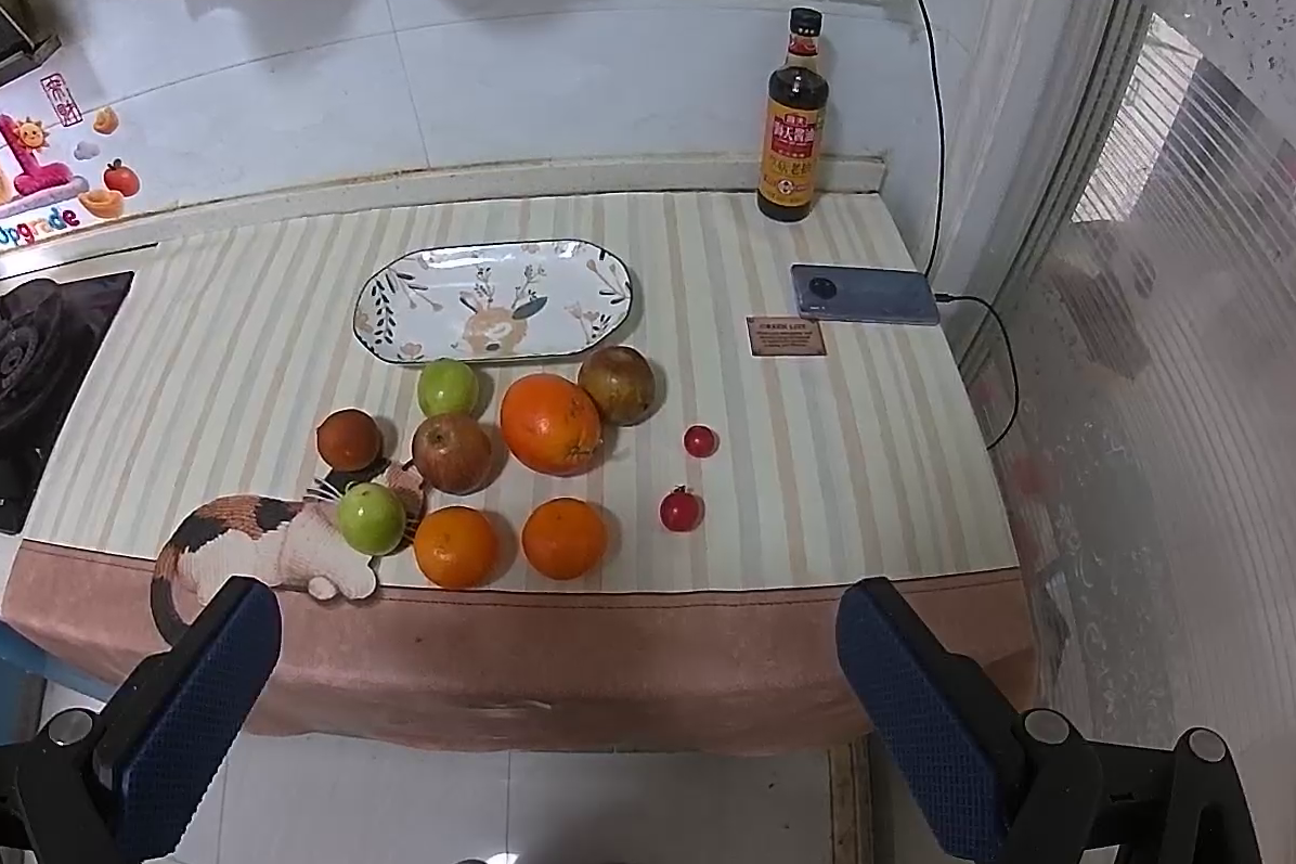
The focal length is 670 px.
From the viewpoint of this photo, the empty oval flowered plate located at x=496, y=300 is 0.677 metres away.
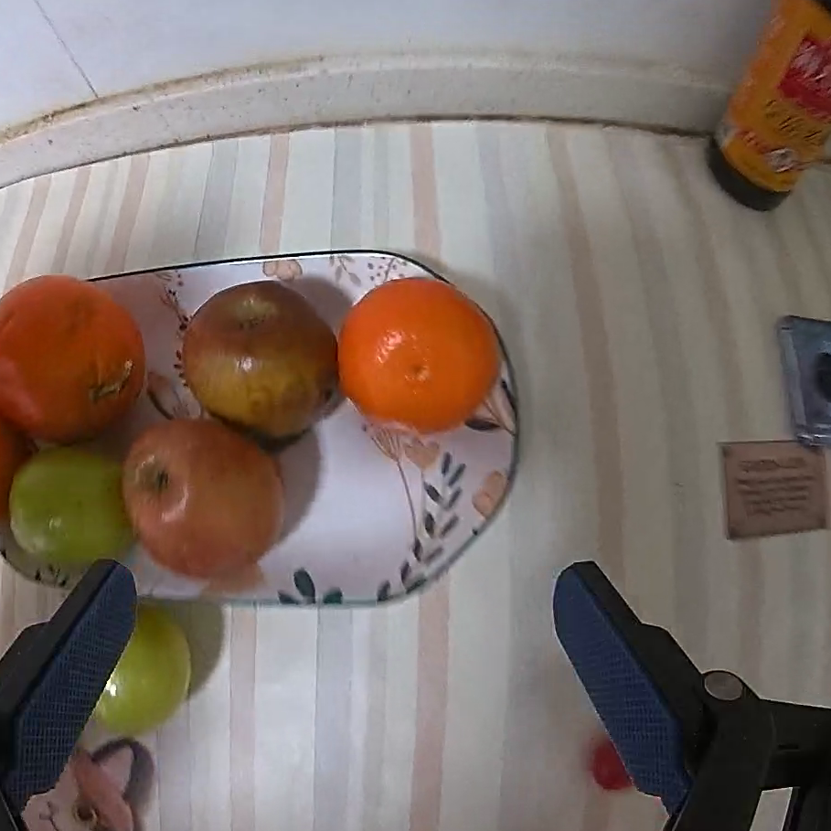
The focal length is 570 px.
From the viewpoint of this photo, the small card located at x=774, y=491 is 0.226 metres away.
